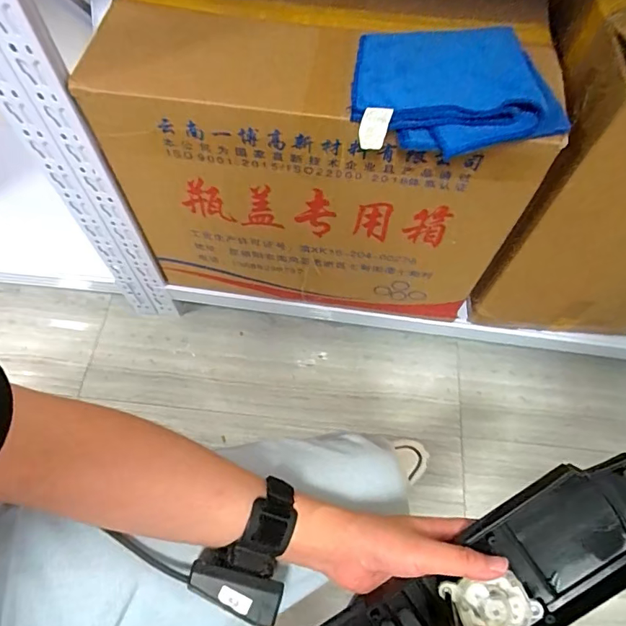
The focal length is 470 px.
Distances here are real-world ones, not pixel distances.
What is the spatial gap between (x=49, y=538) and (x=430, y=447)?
2.541 ft

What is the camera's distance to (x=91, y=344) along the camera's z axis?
1.06 metres

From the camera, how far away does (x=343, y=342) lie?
1060 mm

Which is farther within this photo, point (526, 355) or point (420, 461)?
point (526, 355)

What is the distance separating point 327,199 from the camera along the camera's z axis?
25.81 inches

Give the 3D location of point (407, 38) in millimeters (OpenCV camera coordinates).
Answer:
(119, -347, 594)

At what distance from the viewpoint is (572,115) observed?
23.57 inches

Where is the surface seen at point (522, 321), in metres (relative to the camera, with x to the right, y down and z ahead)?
(0.408, 0.016, 0.910)

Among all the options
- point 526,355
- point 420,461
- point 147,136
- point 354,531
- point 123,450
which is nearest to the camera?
point 123,450

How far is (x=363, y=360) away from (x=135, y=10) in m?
0.75

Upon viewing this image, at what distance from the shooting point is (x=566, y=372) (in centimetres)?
105.8

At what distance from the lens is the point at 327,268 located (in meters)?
0.81

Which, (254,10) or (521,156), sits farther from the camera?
(254,10)

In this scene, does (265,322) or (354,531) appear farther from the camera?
(265,322)

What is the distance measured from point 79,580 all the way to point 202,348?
28.30 inches

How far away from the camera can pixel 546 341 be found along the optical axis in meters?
0.99

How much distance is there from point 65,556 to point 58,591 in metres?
0.02

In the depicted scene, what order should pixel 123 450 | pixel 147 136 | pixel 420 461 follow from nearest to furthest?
pixel 123 450, pixel 147 136, pixel 420 461

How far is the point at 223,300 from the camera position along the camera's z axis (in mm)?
993

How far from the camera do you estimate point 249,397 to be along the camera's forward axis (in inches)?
39.76

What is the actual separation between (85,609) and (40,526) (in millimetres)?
70

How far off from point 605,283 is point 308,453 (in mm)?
621

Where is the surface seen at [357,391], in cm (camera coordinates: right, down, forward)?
(9.7, 17.1, 101.9)
